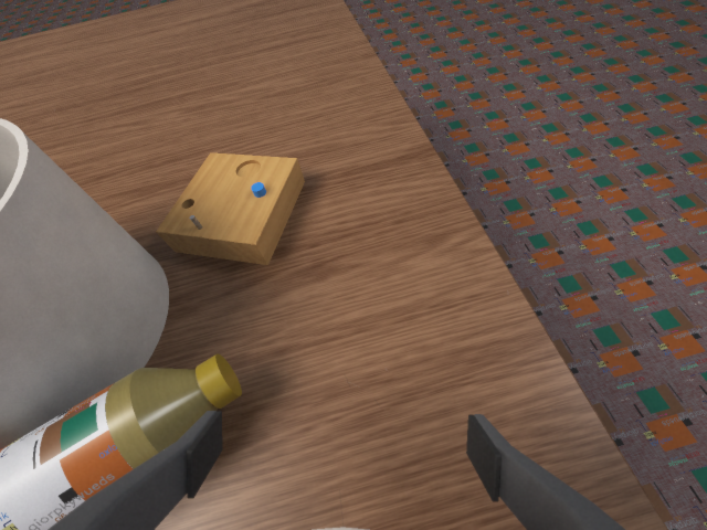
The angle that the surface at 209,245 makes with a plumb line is 0°.
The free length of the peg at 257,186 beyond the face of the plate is 0.8 centimeters.
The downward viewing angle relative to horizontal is 56°.
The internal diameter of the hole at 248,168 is 2.4 centimeters.
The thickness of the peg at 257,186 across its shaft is 1.1 centimeters.
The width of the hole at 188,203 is 1.2 centimeters.
